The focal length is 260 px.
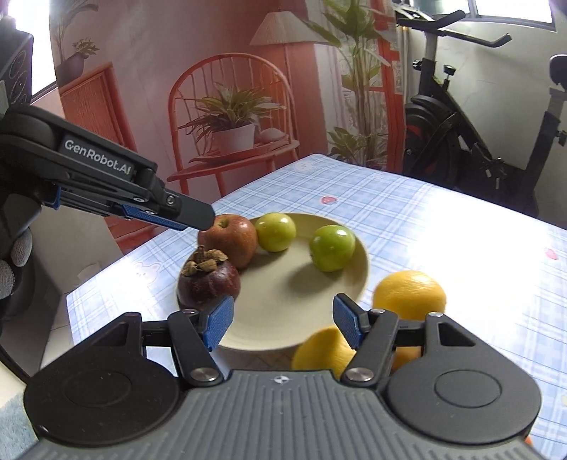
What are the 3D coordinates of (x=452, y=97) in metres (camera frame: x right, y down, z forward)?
(0.678, -0.540, 0.787)

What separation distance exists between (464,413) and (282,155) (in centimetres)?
91.1

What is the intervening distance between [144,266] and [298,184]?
29.4 centimetres

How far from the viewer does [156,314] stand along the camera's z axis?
258mm

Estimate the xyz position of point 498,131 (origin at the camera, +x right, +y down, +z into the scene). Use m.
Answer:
(0.983, -0.461, 0.827)

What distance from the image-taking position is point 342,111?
88.1 cm

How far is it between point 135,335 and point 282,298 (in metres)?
0.19

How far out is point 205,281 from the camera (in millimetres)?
215

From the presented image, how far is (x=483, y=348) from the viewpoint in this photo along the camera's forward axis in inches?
2.14

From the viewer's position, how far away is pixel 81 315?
0.879ft

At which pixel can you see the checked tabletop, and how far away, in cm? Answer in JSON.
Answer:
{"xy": [443, 226], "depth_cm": 30.2}

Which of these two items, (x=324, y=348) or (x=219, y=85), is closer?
(x=324, y=348)

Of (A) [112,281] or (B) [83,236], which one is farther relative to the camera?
(B) [83,236]

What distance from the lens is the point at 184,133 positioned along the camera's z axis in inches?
29.36

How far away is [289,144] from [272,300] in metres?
0.73

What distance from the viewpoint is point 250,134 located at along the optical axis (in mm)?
818

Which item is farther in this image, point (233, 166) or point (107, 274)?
point (233, 166)

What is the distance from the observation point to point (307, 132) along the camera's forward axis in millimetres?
884
